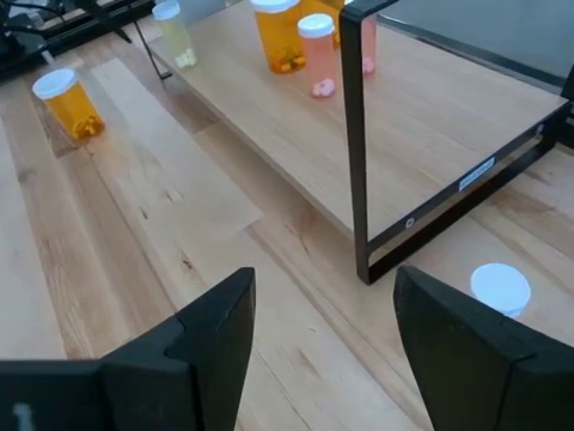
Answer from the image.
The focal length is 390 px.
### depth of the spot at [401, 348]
23 centimetres

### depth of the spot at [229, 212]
33 centimetres

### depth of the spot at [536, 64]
173 centimetres

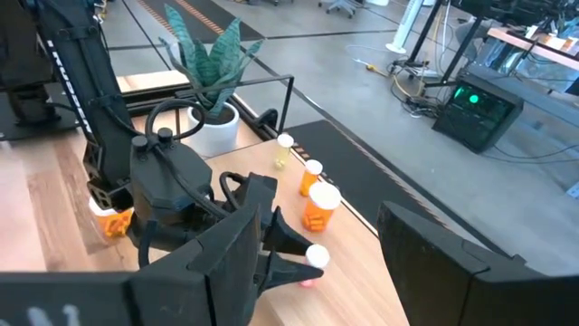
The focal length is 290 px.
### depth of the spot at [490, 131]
240 centimetres

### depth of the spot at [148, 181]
24 centimetres

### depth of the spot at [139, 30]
294 centimetres

